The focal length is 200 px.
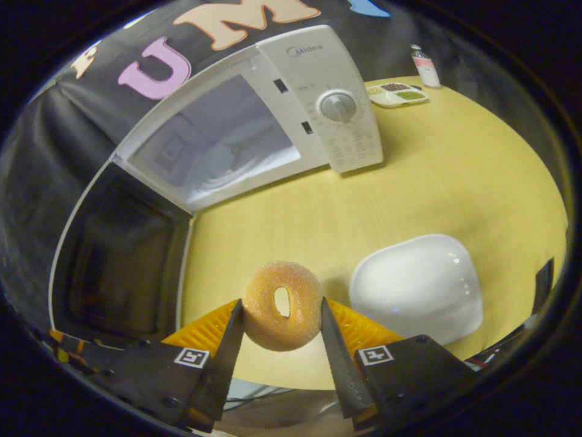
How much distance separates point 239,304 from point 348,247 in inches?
6.40

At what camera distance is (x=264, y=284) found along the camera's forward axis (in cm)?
13.0

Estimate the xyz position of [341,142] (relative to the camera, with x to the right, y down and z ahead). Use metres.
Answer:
(0.068, -0.114, 0.234)

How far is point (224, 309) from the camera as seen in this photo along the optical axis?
11.5 cm

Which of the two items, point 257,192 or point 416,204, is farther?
point 257,192

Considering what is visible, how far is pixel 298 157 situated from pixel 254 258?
19.8 centimetres

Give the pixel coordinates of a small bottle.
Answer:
(425, 67)

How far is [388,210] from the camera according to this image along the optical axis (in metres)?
0.237

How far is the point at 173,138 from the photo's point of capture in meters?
0.377

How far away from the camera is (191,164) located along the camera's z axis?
1.404 feet

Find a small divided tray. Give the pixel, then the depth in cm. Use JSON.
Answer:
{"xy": [396, 94], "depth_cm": 33.8}

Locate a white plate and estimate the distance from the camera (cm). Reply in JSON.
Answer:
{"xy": [418, 286], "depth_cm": 16.9}

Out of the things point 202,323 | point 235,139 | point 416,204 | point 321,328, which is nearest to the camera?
point 202,323

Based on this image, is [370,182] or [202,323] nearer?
[202,323]

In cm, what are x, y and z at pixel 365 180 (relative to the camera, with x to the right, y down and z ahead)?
(11.6, -6.6, 27.7)

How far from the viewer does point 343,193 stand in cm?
28.5

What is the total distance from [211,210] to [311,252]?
270 mm

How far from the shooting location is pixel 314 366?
169mm

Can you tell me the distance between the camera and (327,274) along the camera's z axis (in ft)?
0.763

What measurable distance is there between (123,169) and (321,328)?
431 millimetres
